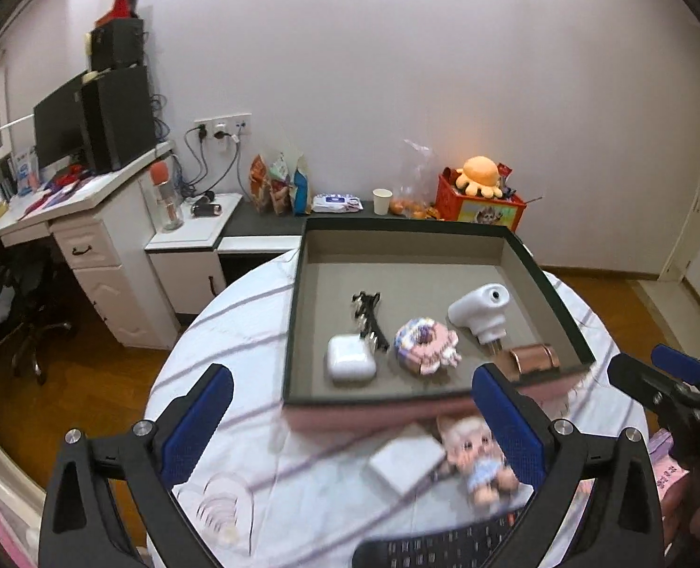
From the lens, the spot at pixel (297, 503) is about 0.163m away.
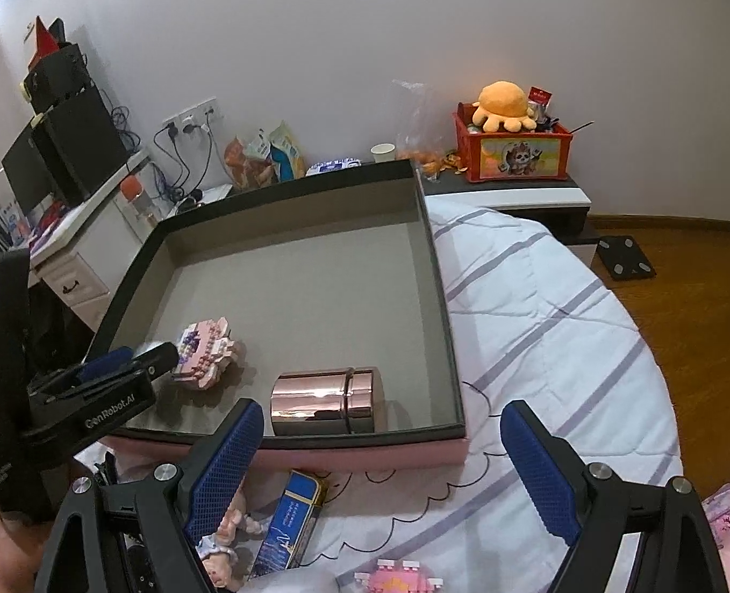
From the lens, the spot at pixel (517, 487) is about 0.140m away.
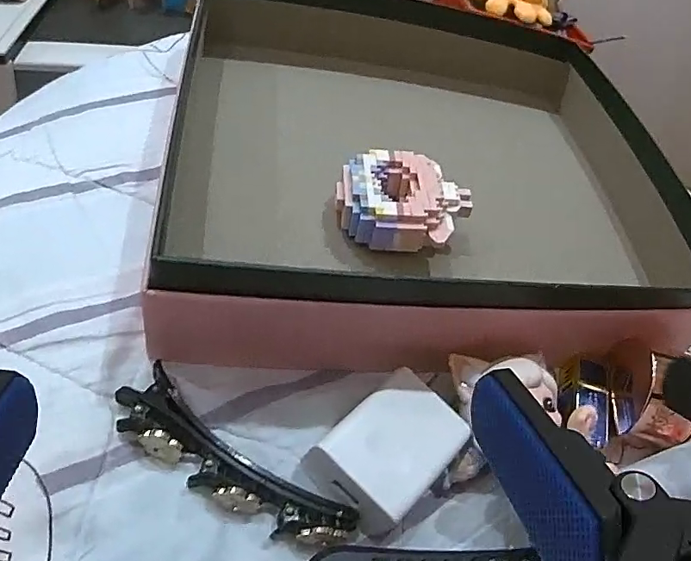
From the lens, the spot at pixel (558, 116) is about 0.379m away.
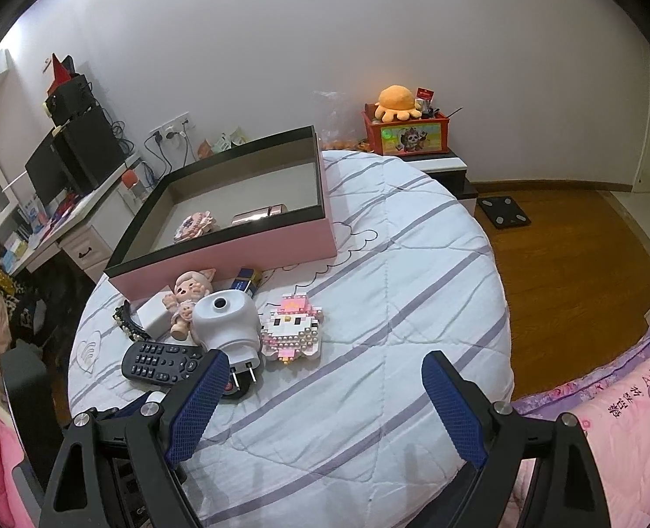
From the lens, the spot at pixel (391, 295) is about 0.213m away.
